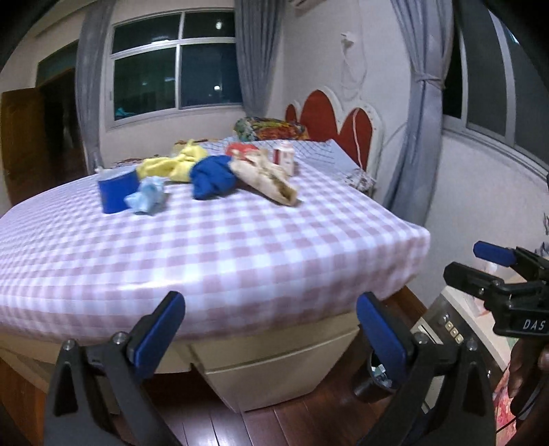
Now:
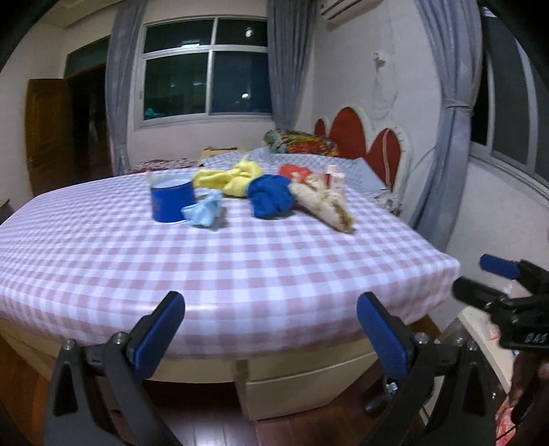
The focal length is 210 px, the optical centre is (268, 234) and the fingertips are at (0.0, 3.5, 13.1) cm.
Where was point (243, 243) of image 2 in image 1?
[175, 224]
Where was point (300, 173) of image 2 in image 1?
[242, 150]
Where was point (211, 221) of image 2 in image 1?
[149, 206]
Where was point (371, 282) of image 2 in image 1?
[308, 255]
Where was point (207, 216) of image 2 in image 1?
[145, 202]
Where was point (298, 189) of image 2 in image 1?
[238, 166]
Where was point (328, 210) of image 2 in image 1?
[267, 183]
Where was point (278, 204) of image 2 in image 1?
[215, 183]
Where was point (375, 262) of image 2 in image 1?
[317, 233]
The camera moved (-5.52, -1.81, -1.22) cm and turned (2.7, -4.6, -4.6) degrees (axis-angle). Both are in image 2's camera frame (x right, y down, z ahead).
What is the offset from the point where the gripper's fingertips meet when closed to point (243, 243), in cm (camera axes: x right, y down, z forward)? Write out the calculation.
In image 1: (175, 224)
Lens distortion: too large to triangulate
Depth by eye ≈ 23.2 cm
Right of the camera = (x - centre x) * depth / focal length = (243 - 268) * 23.2 / 210 = -2.8 cm
Down from the camera = (y - centre y) * depth / focal length = (243 - 234) * 23.2 / 210 = 1.0 cm
Offset = (right, down, depth) - fingertips = (-2.8, 1.0, 23.2) - (0.0, 3.5, 13.1) = (-2.8, -2.5, 10.1) cm
Between the fingers? no
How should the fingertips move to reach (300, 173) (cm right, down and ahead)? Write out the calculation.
In image 1: (242, 150)
Lens distortion: small
Corrected for the turn = (242, 150) rotated by (-2.7, 4.6, 4.6) degrees = (266, 161)
Shift in x = 266 - 300 = -34 px
Pixels from centre = 266 - 268 = -2 px
Depth = (focal length * move right - pixels from centre * move ahead) / shift = (210 * (-5.52) - (-2) * (-1.22)) / (-34) = (-1159.2 - 2.44) / (-34) = -1161.64 / (-34) = 34.2 cm
Right of the camera ≈ 5.4 cm
Down from the camera ≈ -10.4 cm
Offset = (right, down, depth) - fingertips = (5.4, -10.4, 34.2) - (0.0, 3.5, 13.1) = (5.4, -13.9, 21.1) cm
Between the fingers? no
